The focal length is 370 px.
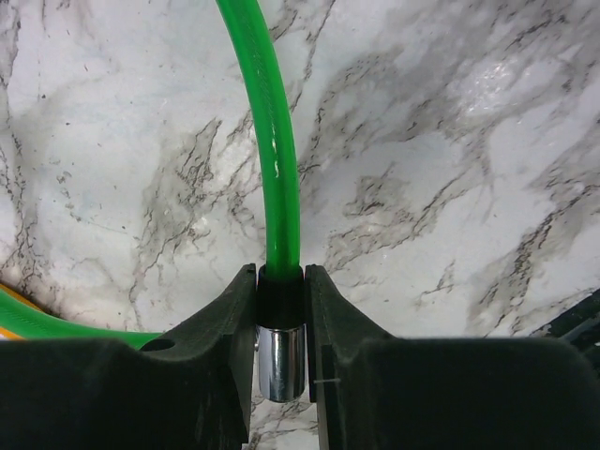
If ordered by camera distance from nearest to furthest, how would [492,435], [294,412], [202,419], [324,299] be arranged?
[492,435]
[202,419]
[324,299]
[294,412]

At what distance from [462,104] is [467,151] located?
22 mm

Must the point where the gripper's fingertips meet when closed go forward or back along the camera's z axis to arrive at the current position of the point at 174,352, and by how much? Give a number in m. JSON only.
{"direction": "back", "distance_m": 0.081}

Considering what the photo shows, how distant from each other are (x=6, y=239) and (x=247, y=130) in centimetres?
18.0

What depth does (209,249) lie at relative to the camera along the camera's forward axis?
21.4 cm

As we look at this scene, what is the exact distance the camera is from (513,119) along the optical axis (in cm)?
16.2

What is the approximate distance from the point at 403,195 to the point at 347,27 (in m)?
0.08

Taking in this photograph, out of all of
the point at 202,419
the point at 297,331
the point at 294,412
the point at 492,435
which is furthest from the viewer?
the point at 294,412

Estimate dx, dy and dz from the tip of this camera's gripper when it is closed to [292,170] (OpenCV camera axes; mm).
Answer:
(2, -37, -36)

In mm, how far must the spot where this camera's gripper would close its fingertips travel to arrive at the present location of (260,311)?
19

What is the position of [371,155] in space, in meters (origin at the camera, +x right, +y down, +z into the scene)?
(0.033, -0.035, 0.178)

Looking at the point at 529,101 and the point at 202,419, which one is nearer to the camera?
the point at 202,419

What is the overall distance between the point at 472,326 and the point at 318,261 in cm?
9.7

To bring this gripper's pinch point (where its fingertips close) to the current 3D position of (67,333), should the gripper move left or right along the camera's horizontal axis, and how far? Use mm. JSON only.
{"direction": "left", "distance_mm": 94}

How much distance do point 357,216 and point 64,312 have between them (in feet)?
0.70

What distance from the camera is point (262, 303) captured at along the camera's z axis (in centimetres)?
13.7

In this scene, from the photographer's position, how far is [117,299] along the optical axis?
0.787 ft

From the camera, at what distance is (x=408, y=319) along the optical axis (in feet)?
0.70

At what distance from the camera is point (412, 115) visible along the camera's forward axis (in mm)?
168

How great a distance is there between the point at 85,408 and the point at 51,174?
0.718 ft

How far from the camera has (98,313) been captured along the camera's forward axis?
0.812 ft

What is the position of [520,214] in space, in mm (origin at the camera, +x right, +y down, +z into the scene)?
(107, -7, 179)

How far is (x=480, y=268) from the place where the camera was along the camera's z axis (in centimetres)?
19.3

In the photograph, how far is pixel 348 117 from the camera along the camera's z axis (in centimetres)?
17.2

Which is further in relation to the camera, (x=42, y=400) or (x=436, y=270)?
(x=436, y=270)

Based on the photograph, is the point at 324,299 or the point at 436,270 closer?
the point at 324,299

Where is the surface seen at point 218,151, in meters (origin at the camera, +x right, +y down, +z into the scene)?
(-0.043, -0.039, 0.188)
